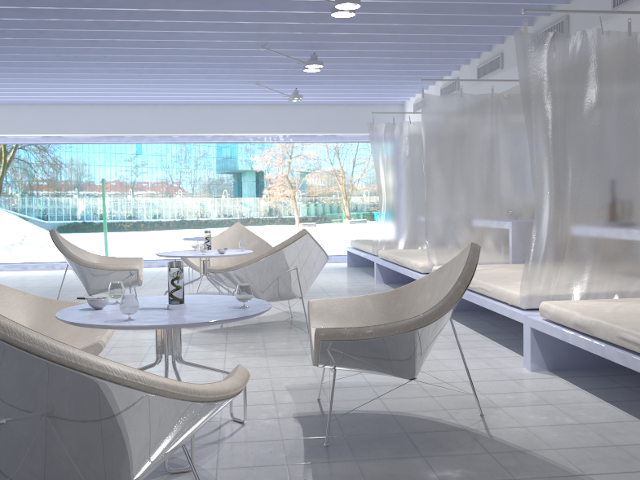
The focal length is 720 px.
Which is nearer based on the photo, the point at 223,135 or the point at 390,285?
the point at 390,285

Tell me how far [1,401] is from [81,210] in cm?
1139

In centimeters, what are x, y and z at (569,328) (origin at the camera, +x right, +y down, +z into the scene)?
(124, 44, 358)

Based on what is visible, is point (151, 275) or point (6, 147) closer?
point (151, 275)

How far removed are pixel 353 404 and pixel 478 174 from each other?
3357 mm

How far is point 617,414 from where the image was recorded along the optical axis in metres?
3.15

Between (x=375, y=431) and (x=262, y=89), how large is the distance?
283 inches

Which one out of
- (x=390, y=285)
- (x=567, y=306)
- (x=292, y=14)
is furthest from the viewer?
(x=390, y=285)

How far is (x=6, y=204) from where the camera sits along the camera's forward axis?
12267mm

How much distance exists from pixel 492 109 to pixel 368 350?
3983 mm

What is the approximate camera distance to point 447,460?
2618 millimetres

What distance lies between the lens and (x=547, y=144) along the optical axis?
393cm

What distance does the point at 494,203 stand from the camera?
6250 millimetres

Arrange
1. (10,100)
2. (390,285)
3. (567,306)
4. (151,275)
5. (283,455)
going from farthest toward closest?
1. (10,100)
2. (151,275)
3. (390,285)
4. (567,306)
5. (283,455)

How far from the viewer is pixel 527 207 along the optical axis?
6242 millimetres

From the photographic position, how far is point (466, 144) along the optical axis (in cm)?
619

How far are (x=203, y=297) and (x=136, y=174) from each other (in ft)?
32.2

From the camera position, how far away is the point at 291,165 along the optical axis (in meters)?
12.8

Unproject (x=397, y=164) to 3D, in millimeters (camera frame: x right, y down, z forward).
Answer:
(898, -880, 8367)

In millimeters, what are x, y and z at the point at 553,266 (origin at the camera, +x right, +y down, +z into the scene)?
(1281, 148, 3968)

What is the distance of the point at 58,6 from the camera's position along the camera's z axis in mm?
5483

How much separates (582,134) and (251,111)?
24.5ft

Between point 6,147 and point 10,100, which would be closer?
point 10,100
